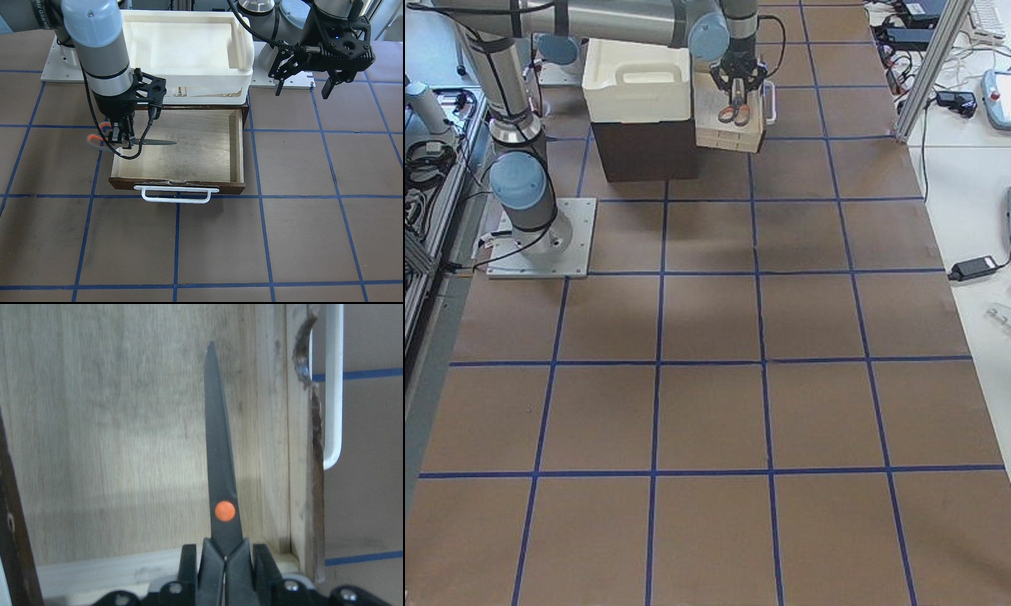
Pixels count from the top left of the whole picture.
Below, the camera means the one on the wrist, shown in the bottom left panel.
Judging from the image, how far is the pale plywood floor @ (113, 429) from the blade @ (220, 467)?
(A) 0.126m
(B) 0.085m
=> A
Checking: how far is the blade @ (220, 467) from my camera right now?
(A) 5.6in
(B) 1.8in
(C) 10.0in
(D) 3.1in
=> A
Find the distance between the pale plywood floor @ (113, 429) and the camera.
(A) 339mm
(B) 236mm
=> B
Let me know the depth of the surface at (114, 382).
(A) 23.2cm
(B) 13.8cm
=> A
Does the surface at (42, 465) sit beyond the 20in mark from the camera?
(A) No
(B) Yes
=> A
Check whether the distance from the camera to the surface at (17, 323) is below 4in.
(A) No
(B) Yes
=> A
